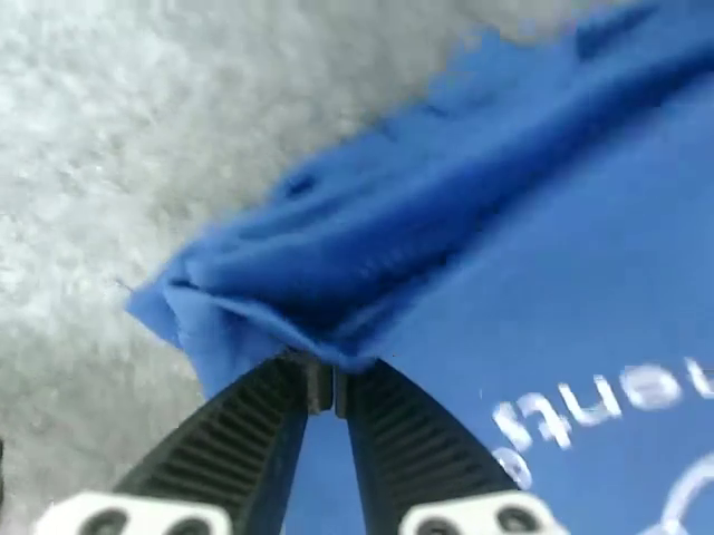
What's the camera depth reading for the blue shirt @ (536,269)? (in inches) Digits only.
5
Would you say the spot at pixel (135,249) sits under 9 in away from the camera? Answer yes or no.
Yes
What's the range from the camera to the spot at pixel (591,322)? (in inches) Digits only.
5
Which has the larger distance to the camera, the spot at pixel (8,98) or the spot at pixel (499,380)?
spot at pixel (499,380)
